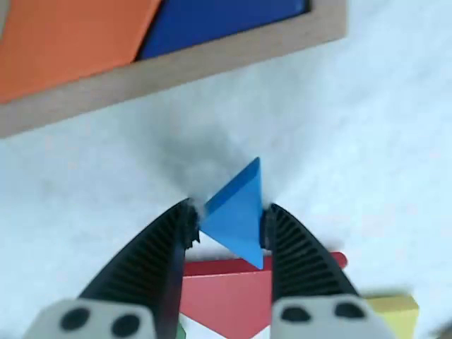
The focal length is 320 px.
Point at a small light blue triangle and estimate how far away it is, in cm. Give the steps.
Position in the image: (236, 212)
Opposite edges: (199, 214), (262, 213)
Apparent size = √((262 - 199)² + (214 - 213)²) = 63 px
Real size ≈ 2.5 cm
Distance from the camera = focal length × real size / apparent size = 320 × 2.5 / 63 = 12.7 cm
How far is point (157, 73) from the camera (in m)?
0.10
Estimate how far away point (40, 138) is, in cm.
11.4
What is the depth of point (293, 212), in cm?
13.3
